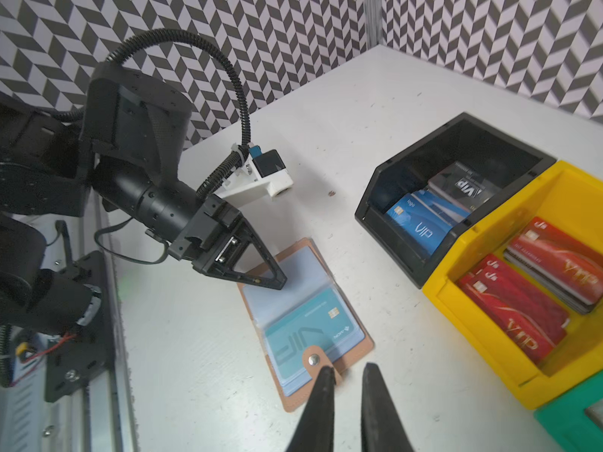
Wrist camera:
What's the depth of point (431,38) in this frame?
52.9 centimetres.
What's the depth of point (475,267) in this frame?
24.8 centimetres.
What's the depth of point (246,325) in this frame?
30.5 centimetres.
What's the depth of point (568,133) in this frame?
35.3 centimetres.
